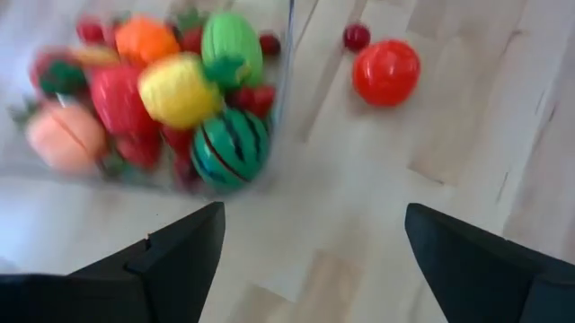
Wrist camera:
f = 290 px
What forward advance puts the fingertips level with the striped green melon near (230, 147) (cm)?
9.7cm.
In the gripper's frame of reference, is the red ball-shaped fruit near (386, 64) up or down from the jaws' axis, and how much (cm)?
Up by 5.2cm.
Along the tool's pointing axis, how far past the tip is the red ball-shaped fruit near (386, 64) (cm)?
14.0cm.
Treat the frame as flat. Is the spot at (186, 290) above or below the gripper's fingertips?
Below.
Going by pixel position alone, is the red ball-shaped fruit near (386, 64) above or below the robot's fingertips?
Above.
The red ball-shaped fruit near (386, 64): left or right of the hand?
Right.
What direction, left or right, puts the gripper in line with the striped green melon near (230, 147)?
Left.
